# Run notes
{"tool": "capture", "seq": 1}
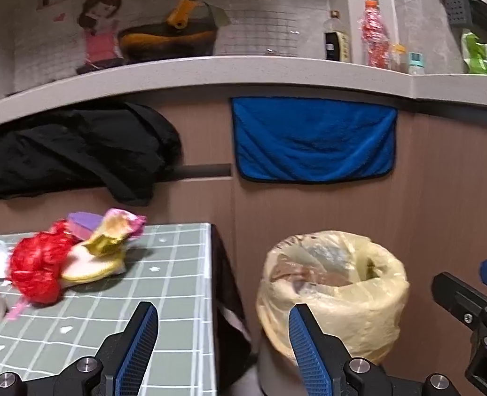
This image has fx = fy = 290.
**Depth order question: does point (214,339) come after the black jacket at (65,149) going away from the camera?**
No

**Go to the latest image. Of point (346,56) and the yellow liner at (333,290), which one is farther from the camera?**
point (346,56)

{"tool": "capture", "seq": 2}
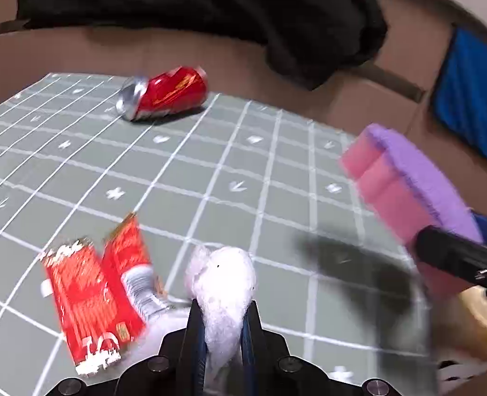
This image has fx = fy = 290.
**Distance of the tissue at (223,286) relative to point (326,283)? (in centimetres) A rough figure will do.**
12

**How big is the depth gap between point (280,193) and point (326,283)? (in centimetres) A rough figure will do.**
7

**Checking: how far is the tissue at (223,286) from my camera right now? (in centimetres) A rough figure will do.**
11

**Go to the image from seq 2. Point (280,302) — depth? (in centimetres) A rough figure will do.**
18

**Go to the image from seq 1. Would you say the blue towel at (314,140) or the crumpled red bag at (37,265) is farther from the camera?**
blue towel

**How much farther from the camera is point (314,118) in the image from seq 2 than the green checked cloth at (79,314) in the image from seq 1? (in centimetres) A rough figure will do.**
12

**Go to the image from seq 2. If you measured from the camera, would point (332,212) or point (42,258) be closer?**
point (42,258)

